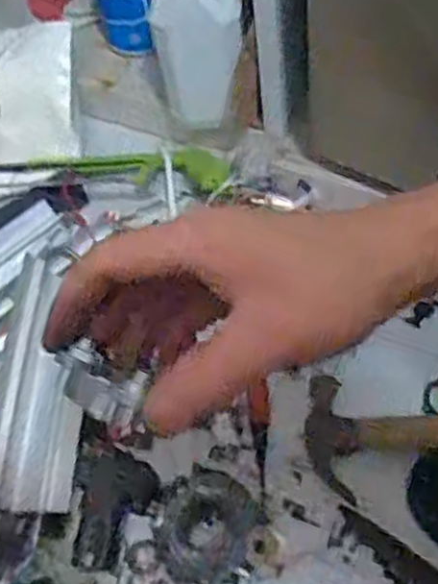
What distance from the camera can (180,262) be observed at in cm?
29.9

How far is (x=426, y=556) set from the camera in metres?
0.74

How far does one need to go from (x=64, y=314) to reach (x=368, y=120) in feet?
1.86

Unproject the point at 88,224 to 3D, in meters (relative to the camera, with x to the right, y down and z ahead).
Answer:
(-0.169, -0.090, 0.978)

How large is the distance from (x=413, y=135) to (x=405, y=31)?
0.426 ft

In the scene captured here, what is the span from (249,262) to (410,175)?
58.7cm

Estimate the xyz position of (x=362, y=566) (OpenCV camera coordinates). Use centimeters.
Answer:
(13.8, 26.0, 75.1)

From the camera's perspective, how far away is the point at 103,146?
108.2 centimetres

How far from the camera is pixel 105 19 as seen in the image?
1029mm

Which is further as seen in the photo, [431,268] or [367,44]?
[367,44]

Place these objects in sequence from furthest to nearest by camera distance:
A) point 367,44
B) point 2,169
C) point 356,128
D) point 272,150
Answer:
point 2,169 → point 272,150 → point 356,128 → point 367,44

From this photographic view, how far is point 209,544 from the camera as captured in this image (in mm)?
770

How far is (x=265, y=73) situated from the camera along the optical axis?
86.6cm

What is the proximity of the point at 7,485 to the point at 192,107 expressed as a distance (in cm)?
48.3

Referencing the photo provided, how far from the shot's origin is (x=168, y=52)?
0.87 metres

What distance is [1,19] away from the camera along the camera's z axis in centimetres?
119.7

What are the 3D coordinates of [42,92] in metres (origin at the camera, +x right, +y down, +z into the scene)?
(-0.239, -0.271, 1.000)

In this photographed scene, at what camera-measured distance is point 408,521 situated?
75.9 cm

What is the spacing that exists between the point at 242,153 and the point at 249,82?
3.92 inches

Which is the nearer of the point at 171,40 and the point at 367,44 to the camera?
the point at 367,44

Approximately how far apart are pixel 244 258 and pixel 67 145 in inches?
31.05

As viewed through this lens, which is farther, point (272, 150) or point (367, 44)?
point (272, 150)

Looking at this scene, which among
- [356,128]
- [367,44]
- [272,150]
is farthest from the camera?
[272,150]
